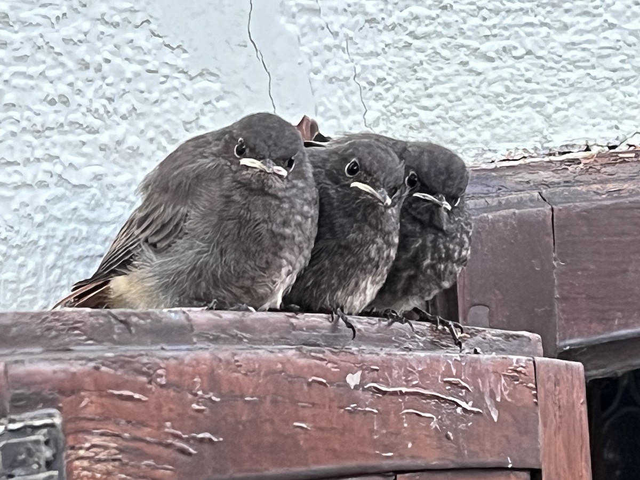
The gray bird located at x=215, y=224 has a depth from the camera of 48.8 cm.
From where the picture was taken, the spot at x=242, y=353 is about 40.0 cm away.
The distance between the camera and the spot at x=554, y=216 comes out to 56.8 cm.
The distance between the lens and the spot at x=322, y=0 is 59.0 cm.
